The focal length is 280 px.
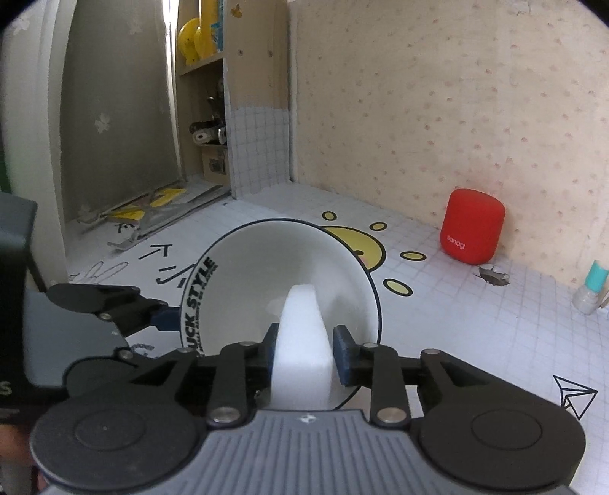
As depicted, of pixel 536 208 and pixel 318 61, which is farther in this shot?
pixel 318 61

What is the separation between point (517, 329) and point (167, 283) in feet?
1.24

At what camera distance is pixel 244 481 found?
3.7 centimetres

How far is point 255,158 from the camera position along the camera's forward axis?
49.0 cm

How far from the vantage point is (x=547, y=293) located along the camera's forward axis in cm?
26.7

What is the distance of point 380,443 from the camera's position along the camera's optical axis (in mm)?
47

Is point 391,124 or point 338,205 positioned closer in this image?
point 391,124

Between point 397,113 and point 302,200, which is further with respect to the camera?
point 302,200

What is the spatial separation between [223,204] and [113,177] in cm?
28.5

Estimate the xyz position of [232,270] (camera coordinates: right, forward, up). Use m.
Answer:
(-0.048, 0.178, -0.003)

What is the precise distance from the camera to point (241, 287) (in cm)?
18.3

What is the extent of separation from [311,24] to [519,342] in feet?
1.86

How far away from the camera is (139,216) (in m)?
0.42

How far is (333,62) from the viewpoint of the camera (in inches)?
15.16

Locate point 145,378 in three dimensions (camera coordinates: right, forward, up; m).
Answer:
(-0.047, 0.068, -0.032)

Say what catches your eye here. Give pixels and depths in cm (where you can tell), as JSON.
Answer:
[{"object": "red speaker", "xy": [474, 227], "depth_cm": 30.0}, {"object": "bowl", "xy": [267, 267], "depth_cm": 18.3}, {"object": "small teal-capped bottle", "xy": [590, 288]}, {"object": "white sponge block", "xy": [301, 343]}]

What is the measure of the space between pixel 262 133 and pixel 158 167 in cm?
27.6

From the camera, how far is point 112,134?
1.450 feet
